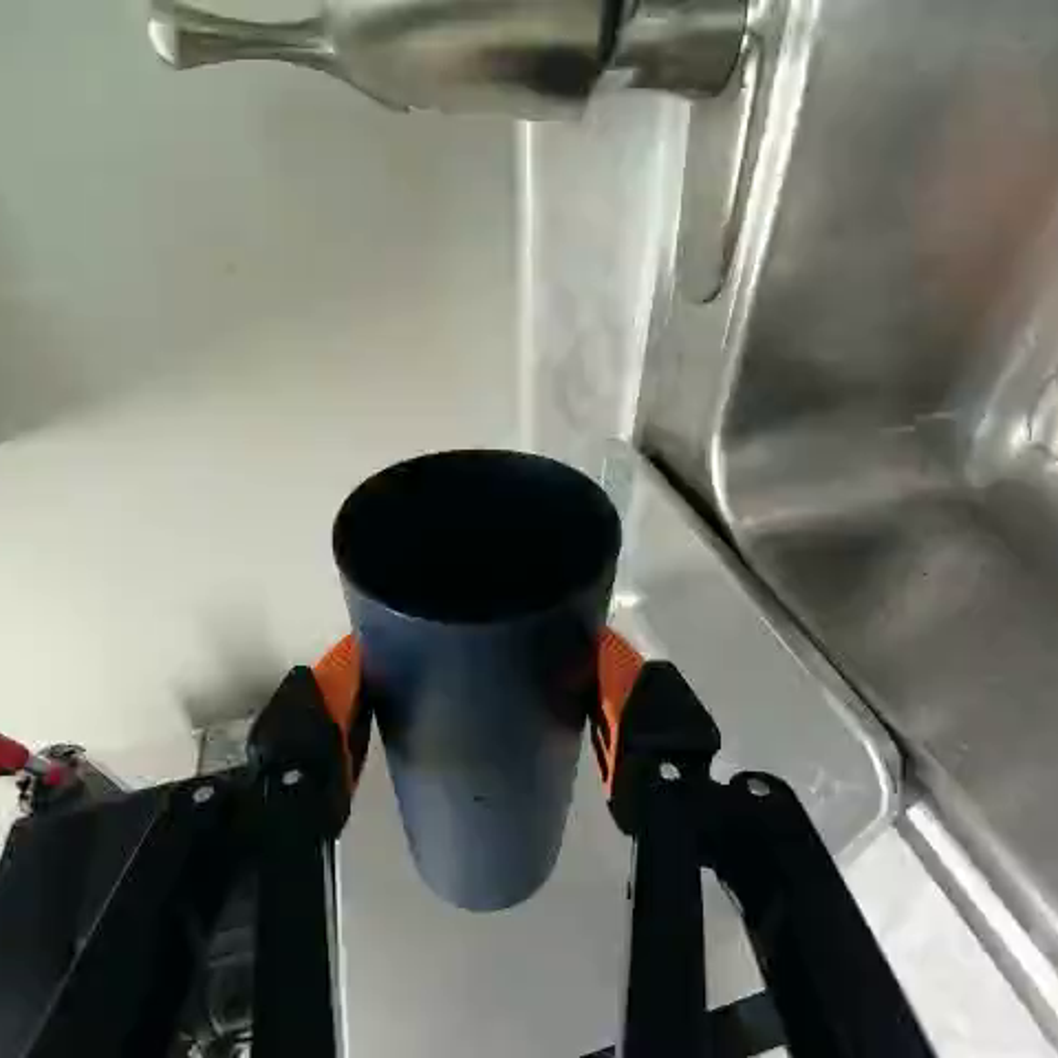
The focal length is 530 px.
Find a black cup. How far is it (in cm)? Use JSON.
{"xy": [479, 556], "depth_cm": 18.6}
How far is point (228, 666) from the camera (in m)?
0.621
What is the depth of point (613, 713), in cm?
14.2
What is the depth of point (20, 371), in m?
0.379
